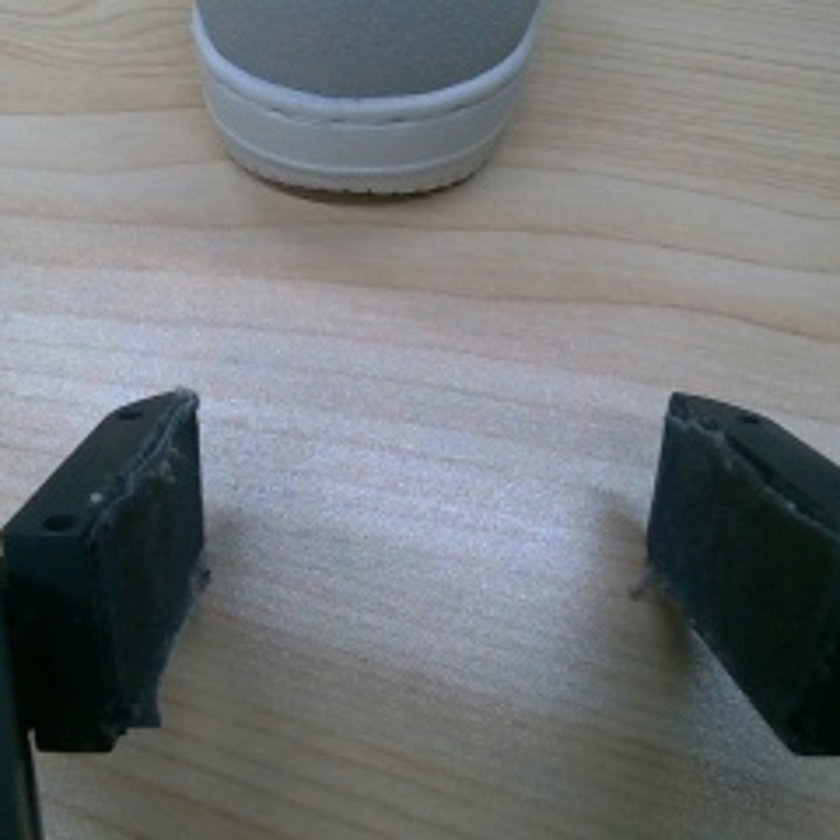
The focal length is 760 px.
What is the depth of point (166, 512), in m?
0.078
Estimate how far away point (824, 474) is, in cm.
7.1
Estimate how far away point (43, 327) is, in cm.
12.4
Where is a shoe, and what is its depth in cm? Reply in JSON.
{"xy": [358, 89], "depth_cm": 11.6}
